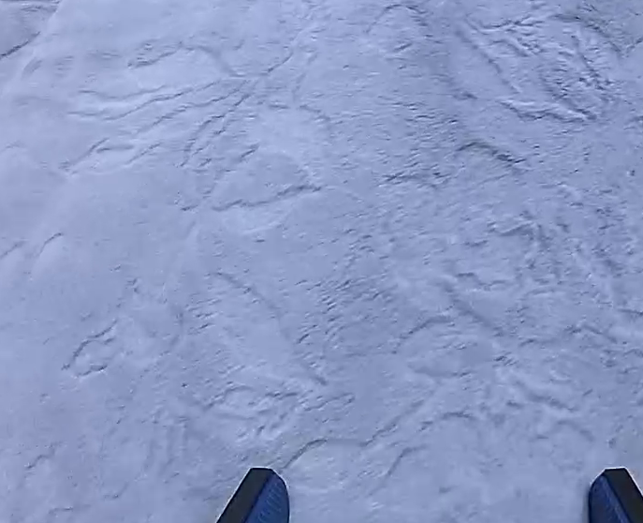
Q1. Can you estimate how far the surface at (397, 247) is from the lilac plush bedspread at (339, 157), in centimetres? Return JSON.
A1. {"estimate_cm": 3}

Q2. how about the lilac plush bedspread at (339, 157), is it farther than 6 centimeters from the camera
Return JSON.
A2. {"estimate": true}

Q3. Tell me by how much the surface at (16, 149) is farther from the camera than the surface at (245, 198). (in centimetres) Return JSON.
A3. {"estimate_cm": 3}

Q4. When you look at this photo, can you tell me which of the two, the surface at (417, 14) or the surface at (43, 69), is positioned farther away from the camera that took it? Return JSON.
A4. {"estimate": "surface at (43, 69)"}

